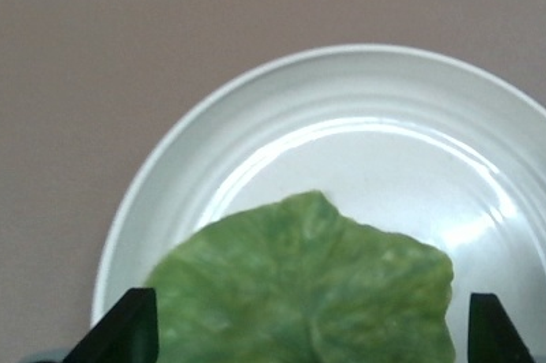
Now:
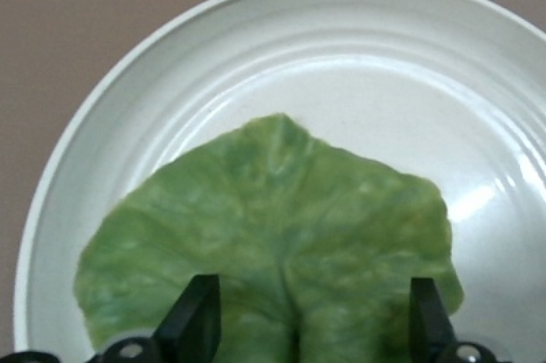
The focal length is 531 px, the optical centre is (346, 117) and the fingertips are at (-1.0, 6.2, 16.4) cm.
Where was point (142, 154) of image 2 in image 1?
[192, 202]
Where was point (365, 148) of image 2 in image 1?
[384, 203]
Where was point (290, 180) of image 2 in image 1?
[320, 248]
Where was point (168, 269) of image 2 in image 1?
[206, 319]
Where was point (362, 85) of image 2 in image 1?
[383, 145]
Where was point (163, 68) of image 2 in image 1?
[212, 129]
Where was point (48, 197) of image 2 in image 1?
[119, 239]
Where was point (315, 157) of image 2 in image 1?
[344, 230]
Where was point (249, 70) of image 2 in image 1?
[285, 128]
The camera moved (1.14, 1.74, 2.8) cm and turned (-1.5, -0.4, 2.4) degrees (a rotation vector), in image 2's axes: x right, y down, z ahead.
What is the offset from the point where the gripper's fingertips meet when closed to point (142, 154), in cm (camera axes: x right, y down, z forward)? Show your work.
In image 1: (192, 202)
Lens distortion: small
Corrected for the turn = (192, 202) rotated by (1.5, 0.4, -2.4) degrees = (200, 194)
Parallax in x = 200 - 142 = 58 px
Pixels from centre = 200 - 346 = -146 px
Depth = (focal length * move right - pixels from centre * move ahead) / parallax = (531 * 1.14 - (-146) * 2.8) / 58 = (605.34 - (-408.8)) / 58 = 1014.14 / 58 = 17.5 cm
Right of the camera = (x - centre x) * depth / focal length = (142 - 346) * 17.5 / 531 = -6.7 cm
Down from the camera = (y - centre y) * depth / focal length = (154 - 117) * 17.5 / 531 = 1.2 cm
Offset = (right, down, depth) - fingertips = (-6.7, 1.2, 17.5) - (-1.0, 6.2, 16.4) = (-5.7, -5.0, 1.1) cm
Between the fingers? no
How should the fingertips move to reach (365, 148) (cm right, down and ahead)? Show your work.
In image 1: (384, 203)
Lens distortion: small
Corrected for the turn = (384, 203) rotated by (1.5, 0.4, -2.4) degrees = (391, 187)
Parallax in y = 187 - 148 = 39 px
Pixels from centre = 187 - 117 = 70 px
Depth = (focal length * move down - pixels from centre * move ahead) / parallax = (531 * 1.74 - 70 * 2.8) / 39 = (923.94 - 196) / 39 = 727.94 / 39 = 18.7 cm
Right of the camera = (x - centre x) * depth / focal length = (365 - 346) * 18.7 / 531 = 0.7 cm
Down from the camera = (y - centre y) * depth / focal length = (148 - 117) * 18.7 / 531 = 1.1 cm
Offset = (right, down, depth) - fingertips = (0.7, 1.1, 18.7) - (-1.0, 6.2, 16.4) = (1.7, -5.1, 2.3) cm
Between the fingers? no
